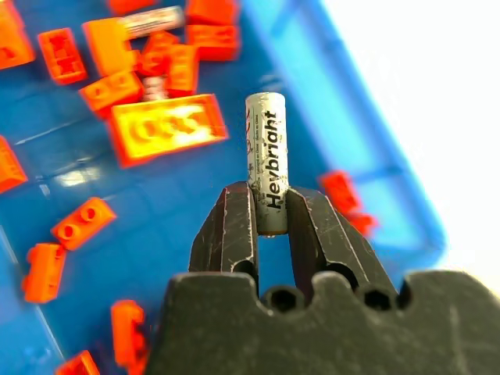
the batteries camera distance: 10.7 centimetres
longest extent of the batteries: 5.0 centimetres
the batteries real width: 1.4 centimetres
